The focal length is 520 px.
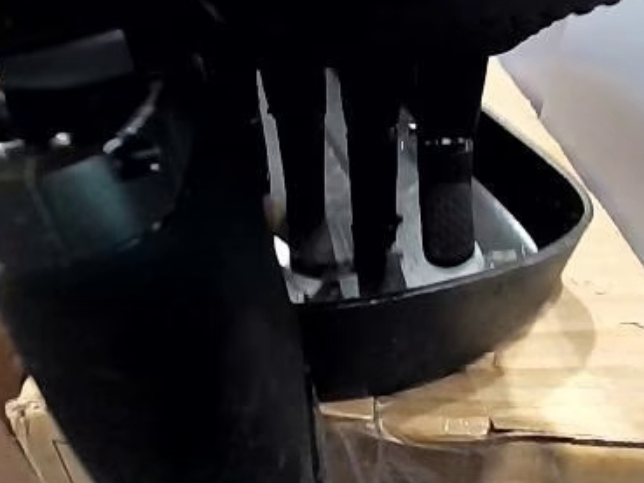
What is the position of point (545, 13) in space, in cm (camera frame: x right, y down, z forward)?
(2.6, -2.7, 6.0)

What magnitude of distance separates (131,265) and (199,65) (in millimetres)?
22

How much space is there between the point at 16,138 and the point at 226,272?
0.026 meters

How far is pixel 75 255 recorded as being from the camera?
5.2 cm

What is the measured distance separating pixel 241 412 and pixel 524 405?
75 mm

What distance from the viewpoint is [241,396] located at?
68mm

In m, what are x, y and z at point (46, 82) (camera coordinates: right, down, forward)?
(-0.028, -0.016, 0.051)

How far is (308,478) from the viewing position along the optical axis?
0.281 ft

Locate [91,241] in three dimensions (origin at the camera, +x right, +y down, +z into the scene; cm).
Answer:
(-2.3, 0.0, 5.1)

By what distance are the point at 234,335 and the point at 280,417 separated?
0.018 m

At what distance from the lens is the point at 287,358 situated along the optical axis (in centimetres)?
7.4

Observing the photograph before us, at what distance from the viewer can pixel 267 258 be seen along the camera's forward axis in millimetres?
66

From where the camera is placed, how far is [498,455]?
0.382ft

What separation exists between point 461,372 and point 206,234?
0.085 m

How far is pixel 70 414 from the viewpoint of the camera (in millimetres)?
64

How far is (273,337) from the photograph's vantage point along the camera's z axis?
0.228ft

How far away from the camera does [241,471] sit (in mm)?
74
